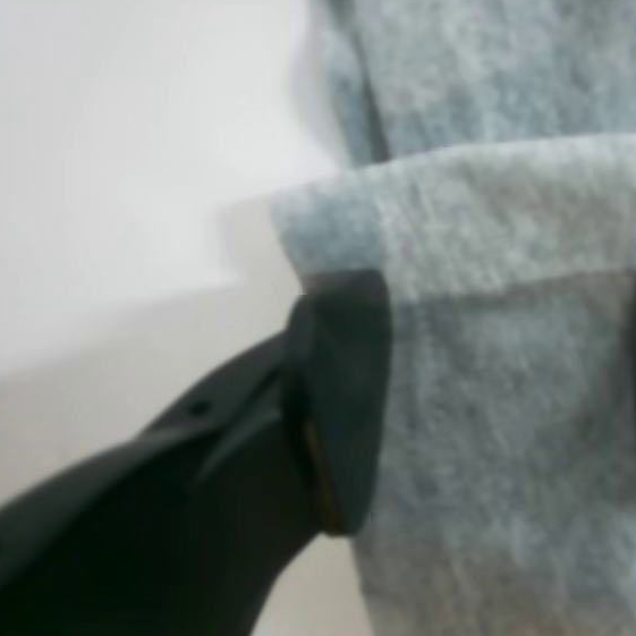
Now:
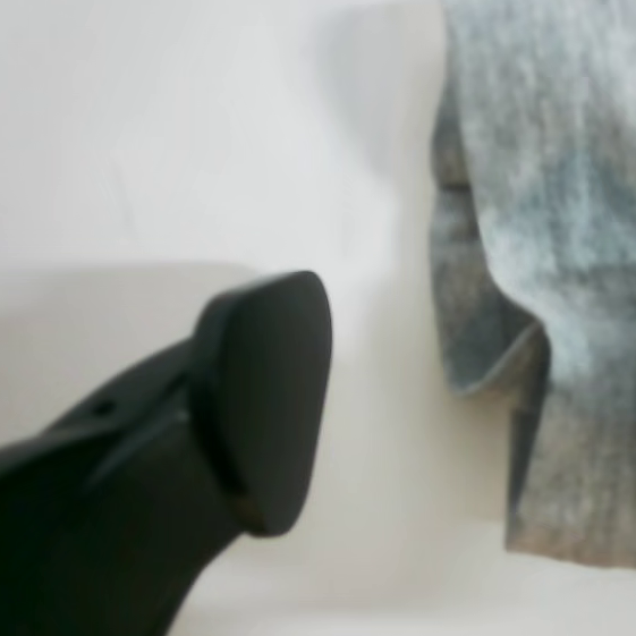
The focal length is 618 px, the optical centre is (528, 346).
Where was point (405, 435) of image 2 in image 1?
[340, 621]
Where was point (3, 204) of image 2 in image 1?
out of view
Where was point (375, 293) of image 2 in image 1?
hidden
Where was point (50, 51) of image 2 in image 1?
out of view
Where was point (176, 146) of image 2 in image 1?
[73, 399]
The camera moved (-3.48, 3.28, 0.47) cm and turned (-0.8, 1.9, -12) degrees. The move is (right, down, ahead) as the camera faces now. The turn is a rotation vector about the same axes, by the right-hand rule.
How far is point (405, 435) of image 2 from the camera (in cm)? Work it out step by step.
Same point in image 1: (340, 621)
Lens distortion: small
Corrected for the turn = (340, 621) rotated by (0.8, -1.9, 12) degrees = (266, 567)
Disparity in x = 266 − 405 = -139 px
Pixels from centre = 266 − 528 = -262 px
Depth = (focal length × move right − pixels from centre × move ahead) ÷ disparity = (618 × (-3.48) − (-262) × 0.47) ÷ (-139) = (-2150.64 − (-123.14)) ÷ (-139) = -2027.5 ÷ (-139) = 14.6 cm
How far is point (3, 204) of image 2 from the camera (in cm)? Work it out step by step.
Same point in image 1: out of view, so can't triangulate
Depth by eye ≈ 14.9 cm
